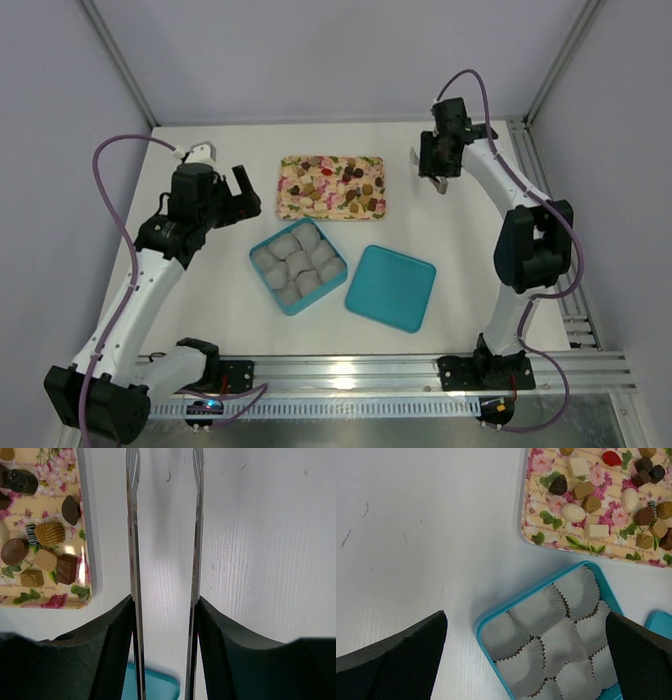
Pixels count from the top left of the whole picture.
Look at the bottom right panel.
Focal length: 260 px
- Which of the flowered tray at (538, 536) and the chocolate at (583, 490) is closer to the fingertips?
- the flowered tray
